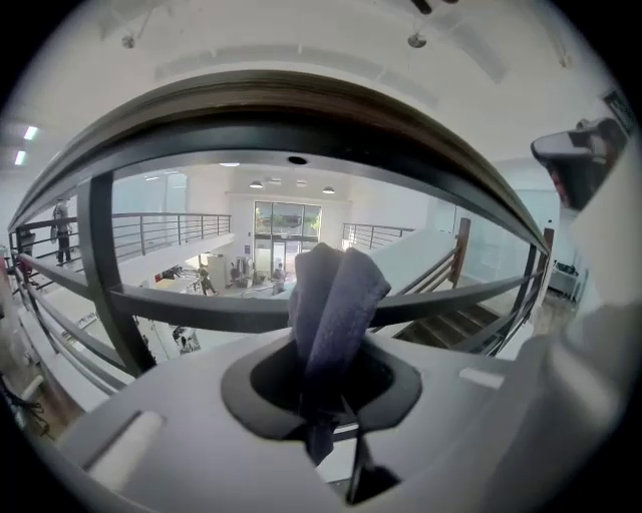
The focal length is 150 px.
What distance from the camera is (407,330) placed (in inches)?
74.44

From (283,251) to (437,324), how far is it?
640.4 centimetres

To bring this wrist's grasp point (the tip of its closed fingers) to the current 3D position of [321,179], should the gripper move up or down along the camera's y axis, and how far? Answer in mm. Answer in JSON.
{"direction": "up", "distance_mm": 3392}

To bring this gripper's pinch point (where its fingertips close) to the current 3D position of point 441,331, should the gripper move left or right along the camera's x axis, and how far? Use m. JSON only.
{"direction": "right", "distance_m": 1.539}

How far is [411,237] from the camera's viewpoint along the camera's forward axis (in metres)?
1.648

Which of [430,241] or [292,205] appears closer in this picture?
[430,241]

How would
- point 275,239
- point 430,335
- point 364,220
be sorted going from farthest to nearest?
1. point 275,239
2. point 364,220
3. point 430,335

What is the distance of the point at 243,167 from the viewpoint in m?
5.220

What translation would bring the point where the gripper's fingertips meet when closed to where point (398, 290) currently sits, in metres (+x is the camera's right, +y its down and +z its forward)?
(0.979, 0.341, 1.674)

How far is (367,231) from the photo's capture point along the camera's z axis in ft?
16.205

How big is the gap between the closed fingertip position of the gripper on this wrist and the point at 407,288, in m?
2.057

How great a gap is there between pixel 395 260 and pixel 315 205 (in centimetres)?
568.7

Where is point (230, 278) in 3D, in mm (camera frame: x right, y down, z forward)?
(-4208, 892, 6481)

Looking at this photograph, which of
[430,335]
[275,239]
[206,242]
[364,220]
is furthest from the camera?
[275,239]

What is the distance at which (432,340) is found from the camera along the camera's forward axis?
4.956 ft

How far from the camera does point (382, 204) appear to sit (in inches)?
160.08

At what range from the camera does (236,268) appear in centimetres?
640.6

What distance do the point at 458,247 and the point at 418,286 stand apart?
900mm

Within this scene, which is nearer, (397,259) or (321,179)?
(397,259)

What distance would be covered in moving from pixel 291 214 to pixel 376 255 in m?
5.698

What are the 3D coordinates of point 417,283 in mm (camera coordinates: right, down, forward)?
(1289, 320, 1813)

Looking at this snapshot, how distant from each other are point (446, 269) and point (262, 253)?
6.710 metres

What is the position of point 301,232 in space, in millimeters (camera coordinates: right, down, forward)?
(-880, -1201, 6914)

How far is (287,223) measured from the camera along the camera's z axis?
6671 mm

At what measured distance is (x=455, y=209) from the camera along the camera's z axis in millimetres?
2908

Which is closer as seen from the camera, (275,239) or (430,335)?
(430,335)

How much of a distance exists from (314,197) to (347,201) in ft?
4.858
